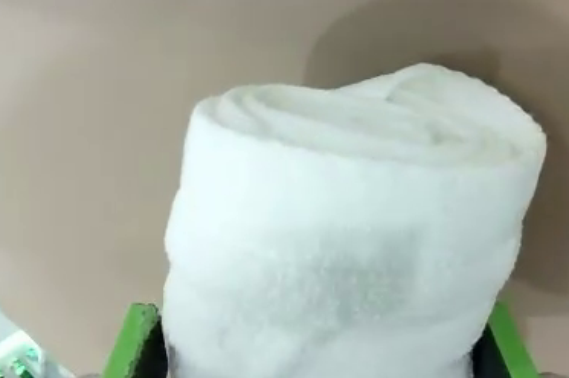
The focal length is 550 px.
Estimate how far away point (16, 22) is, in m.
0.236
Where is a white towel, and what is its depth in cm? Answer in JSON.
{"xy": [350, 246], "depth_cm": 9.3}
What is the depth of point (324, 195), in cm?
9.1
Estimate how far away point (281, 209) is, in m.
0.092
